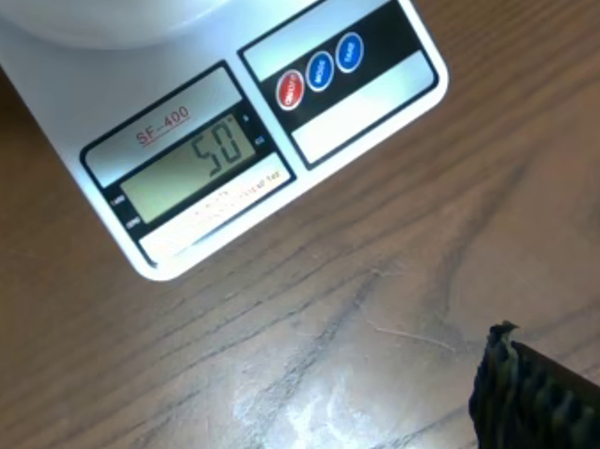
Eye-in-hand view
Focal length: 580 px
the blue button at (350, 47) along-axis distance ahead of gripper ... 157 millimetres
side shift to align with the scale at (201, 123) ... 5 millimetres to the left
EE-frame vertical error the blue button at (350, 47) ... 16 millimetres up
